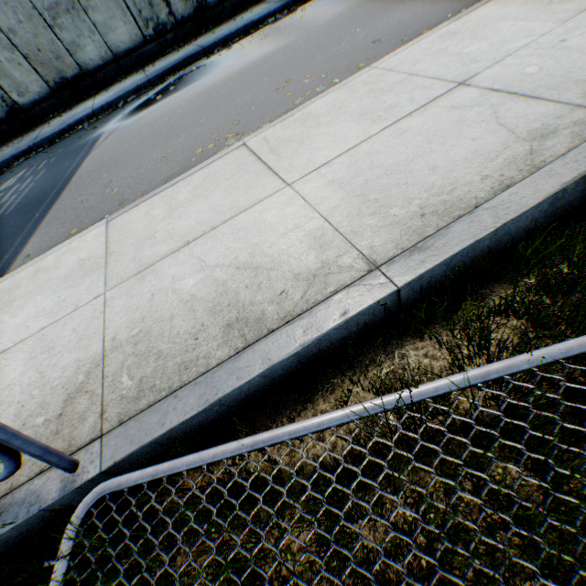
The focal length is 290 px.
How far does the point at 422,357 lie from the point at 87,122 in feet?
36.6

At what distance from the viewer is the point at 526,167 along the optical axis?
1861 mm

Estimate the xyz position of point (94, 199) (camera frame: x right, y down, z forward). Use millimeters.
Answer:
(-3150, -1491, 4656)

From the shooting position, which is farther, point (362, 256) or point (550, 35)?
point (550, 35)

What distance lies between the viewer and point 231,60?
24.5 feet

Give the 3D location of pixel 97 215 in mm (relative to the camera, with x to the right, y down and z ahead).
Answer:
(-2809, -1112, 4211)

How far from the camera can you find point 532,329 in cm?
148

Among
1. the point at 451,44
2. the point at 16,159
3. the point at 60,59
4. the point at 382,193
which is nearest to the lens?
the point at 382,193

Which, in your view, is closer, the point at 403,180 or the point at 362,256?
the point at 362,256

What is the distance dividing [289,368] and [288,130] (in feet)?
9.28

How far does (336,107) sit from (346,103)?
0.39 ft

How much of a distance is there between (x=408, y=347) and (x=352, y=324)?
1.09 ft

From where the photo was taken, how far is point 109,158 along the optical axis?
575 cm

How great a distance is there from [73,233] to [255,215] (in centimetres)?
318

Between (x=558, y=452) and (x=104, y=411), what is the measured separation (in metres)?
2.22

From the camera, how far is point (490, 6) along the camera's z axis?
359cm

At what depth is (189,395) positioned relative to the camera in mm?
1660

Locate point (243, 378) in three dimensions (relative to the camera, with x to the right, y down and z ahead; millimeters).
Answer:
(-275, 471, 1612)

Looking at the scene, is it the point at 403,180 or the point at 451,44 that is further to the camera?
the point at 451,44

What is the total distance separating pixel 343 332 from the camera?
5.53 ft

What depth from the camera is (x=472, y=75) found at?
2754 millimetres

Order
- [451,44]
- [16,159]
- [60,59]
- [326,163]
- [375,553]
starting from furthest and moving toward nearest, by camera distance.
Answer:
[60,59] > [16,159] > [451,44] > [326,163] > [375,553]

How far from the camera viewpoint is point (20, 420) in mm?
1975
